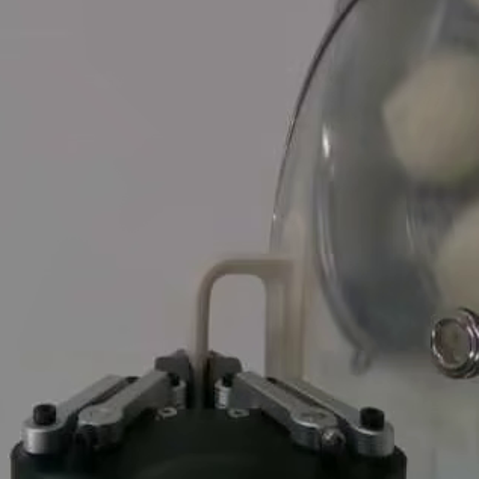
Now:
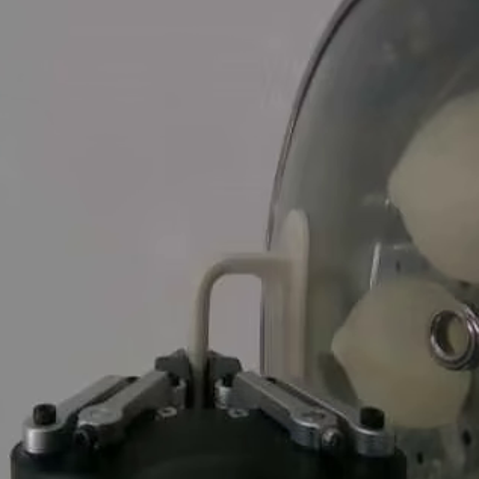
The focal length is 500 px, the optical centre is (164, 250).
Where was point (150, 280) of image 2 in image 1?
[204, 177]
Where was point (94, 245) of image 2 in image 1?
[157, 142]
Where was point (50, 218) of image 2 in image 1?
[120, 115]
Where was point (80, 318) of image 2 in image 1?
[140, 204]
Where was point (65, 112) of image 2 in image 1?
[140, 25]
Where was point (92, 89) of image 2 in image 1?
[165, 8]
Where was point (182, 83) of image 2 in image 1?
[244, 9]
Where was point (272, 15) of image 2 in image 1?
out of view
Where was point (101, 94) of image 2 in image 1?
[173, 13]
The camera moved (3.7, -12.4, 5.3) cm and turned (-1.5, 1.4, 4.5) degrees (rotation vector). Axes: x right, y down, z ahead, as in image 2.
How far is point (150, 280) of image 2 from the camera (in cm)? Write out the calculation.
Same point in image 1: (204, 177)
Lens distortion: small
With the camera's turn undone = (204, 177) rotated by (1.5, -1.4, -4.5) degrees = (186, 161)
Parallax in y = 161 - 280 = -119 px
Pixels from centre = 161 - 250 = -89 px
Depth = (focal length · move down - pixels from centre · move ahead) / parallax = (500 · (-12.4) - (-89) · 5.3) / (-119) = (-6200 - (-471.7)) / (-119) = -5728.3 / (-119) = 48.1 cm
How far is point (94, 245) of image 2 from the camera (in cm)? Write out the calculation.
Same point in image 1: (157, 142)
Lens distortion: small
With the camera's turn undone = (157, 142) rotated by (1.5, -1.4, -4.5) degrees = (136, 130)
Parallax in y = 130 - 245 = -115 px
Pixels from centre = 130 - 250 = -120 px
Depth = (focal length · move down - pixels from centre · move ahead) / parallax = (500 · (-12.4) - (-120) · 5.3) / (-115) = (-6200 - (-636)) / (-115) = -5564 / (-115) = 48.4 cm
